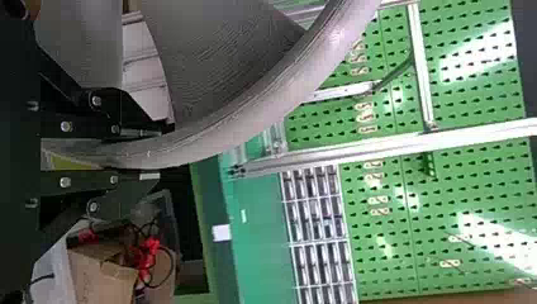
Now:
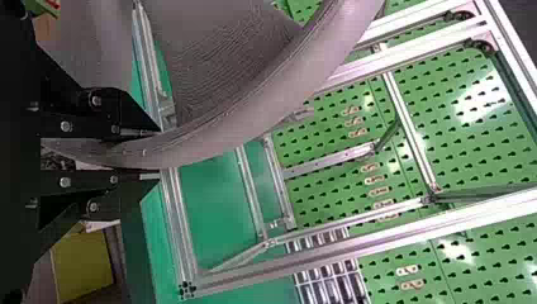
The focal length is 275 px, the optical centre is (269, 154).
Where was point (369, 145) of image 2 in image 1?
[368, 84]
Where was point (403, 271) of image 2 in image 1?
[374, 200]
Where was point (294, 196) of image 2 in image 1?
[289, 124]
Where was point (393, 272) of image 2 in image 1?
[366, 201]
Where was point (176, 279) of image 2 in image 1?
[228, 161]
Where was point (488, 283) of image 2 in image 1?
[440, 215]
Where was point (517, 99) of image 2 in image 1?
out of view
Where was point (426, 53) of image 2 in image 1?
out of view
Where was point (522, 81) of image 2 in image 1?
out of view
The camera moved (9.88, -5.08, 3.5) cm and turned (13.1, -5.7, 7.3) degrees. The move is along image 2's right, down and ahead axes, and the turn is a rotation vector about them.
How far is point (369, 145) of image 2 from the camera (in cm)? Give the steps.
In image 1: (368, 84)
Lens distortion: small
With the camera's turn undone = (368, 84) rotated by (-13.1, 5.7, -7.3) degrees = (390, 133)
Disparity in x = 390 - 369 = 21 px
Pixels from centre = 390 - 269 = 121 px
Depth = (focal length * move right - pixels from centre * move ahead) / disparity = (275 * 9.88 - 121 * 3.5) / 21 = (2717 - 423.5) / 21 = 2293.5 / 21 = 109.2 cm
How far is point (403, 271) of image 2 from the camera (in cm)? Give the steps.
In image 1: (374, 200)
Lens distortion: small
With the camera's turn undone = (374, 200) rotated by (-13.1, 5.7, -7.3) degrees = (425, 255)
Disparity in x = 425 - 403 = 22 px
Pixels from centre = 425 - 269 = 156 px
Depth = (focal length * move right - pixels from centre * move ahead) / disparity = (275 * 9.88 - 156 * 3.5) / 22 = (2717 - 546) / 22 = 2171 / 22 = 98.7 cm
